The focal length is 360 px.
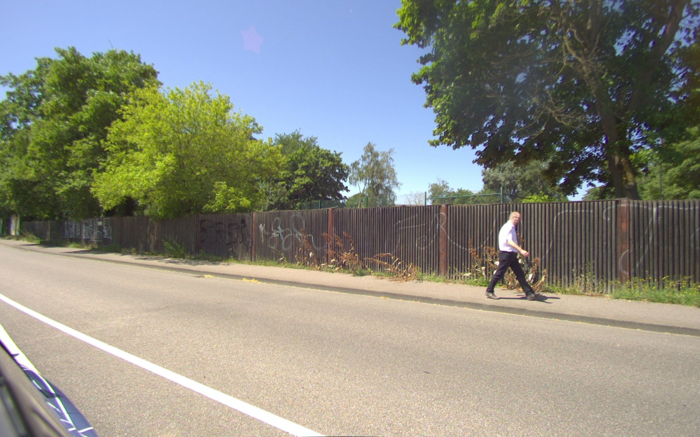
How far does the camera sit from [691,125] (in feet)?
38.4

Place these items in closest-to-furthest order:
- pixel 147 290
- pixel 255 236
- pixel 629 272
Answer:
pixel 629 272 → pixel 147 290 → pixel 255 236

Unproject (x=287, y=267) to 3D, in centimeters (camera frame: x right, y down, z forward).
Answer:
(-207, 176, 1317)

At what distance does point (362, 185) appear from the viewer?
79245 mm

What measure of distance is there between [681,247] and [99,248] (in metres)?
27.3

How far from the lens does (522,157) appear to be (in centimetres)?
1572

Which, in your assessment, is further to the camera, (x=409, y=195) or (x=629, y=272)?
(x=409, y=195)

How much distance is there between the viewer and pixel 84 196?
2054 centimetres

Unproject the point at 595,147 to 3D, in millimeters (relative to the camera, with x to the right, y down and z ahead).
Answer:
(11806, -3201, 17144)

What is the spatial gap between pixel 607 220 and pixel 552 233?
1.09 meters

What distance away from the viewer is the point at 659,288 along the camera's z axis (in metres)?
7.19

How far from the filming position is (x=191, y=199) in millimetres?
15652

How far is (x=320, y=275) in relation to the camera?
36.4 feet

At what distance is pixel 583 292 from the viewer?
797cm

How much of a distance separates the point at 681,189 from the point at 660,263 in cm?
3597

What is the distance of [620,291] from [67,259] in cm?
2264

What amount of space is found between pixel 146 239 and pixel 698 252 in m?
22.0

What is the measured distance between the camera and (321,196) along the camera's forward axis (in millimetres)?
64704

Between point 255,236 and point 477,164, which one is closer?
point 255,236

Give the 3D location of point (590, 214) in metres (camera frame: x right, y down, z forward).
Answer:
(5.50, -0.06, 8.13)

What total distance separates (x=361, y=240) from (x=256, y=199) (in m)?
6.75

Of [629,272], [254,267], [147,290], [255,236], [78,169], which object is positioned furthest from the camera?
[78,169]

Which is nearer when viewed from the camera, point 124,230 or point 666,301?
point 666,301
